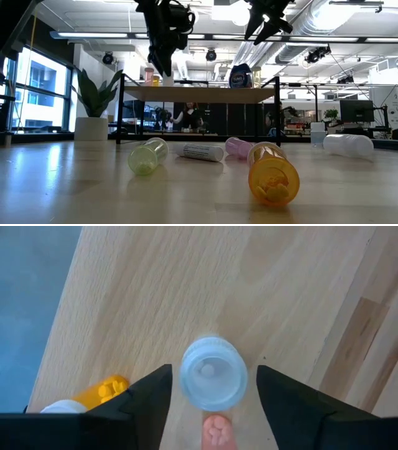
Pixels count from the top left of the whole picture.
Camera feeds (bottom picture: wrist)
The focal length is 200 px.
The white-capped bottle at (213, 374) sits 0.9 inches from the gripper's fingertips.
